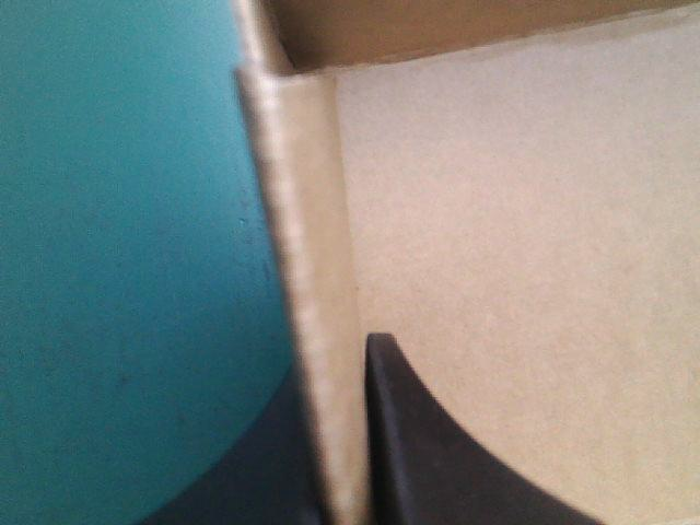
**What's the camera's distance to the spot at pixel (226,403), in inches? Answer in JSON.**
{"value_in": 10.5}

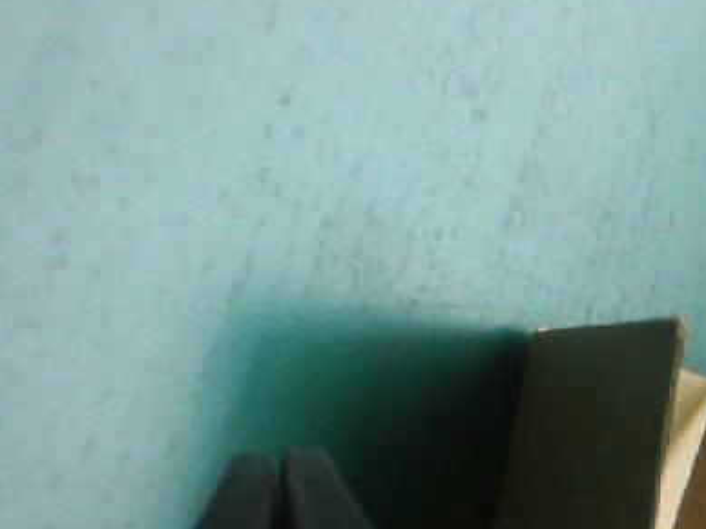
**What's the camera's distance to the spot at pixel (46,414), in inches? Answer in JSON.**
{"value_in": 7.8}

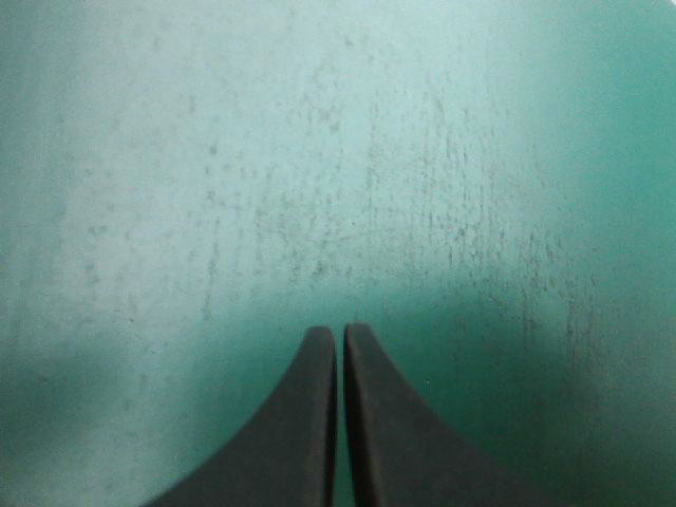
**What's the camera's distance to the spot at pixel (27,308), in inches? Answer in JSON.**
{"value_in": 7.4}

